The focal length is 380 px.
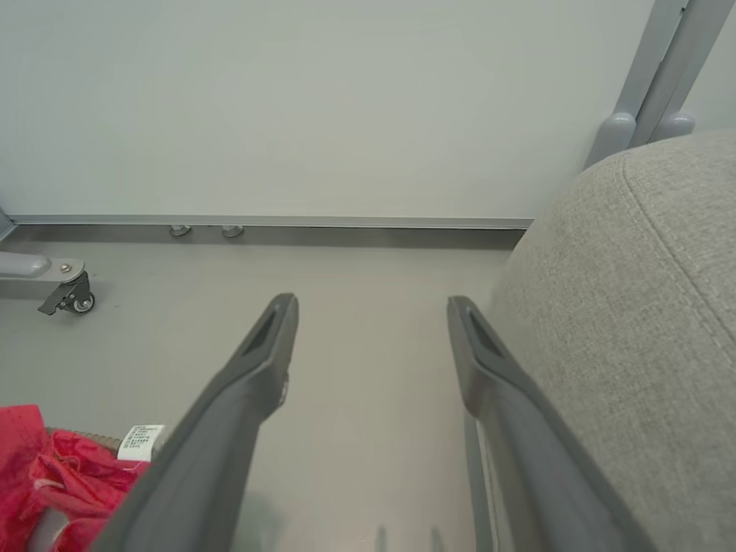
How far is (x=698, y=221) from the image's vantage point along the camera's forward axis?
0.157 meters

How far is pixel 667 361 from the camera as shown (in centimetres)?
13.7

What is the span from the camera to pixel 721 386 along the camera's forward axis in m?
0.121

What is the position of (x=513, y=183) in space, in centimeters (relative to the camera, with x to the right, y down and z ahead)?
(19.8, -12.5, 51.4)

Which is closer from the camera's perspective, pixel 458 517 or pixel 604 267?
pixel 604 267

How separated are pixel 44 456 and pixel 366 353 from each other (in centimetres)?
33.8

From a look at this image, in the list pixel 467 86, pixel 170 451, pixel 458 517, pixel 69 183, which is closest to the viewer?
pixel 170 451

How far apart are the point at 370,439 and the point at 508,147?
0.392 metres

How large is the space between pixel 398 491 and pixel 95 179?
23.92 inches

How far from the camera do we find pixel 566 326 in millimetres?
186

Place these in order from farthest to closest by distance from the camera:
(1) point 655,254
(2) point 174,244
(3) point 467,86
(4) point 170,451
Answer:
(2) point 174,244, (3) point 467,86, (1) point 655,254, (4) point 170,451

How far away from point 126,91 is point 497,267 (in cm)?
57.2

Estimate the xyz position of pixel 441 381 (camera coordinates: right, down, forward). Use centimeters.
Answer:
(9.1, 13.1, 46.7)

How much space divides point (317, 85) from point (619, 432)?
1.438ft

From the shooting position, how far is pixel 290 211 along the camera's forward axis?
22.65 inches

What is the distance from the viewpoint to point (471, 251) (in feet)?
2.045

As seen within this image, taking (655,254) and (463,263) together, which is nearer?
(655,254)

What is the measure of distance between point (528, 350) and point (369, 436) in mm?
266

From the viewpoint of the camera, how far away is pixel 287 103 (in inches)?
18.02

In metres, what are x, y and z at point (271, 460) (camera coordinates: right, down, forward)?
(-0.107, 0.204, 0.411)

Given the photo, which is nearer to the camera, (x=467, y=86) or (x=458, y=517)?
(x=458, y=517)

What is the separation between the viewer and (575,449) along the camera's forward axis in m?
0.064

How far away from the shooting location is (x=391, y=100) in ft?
1.460
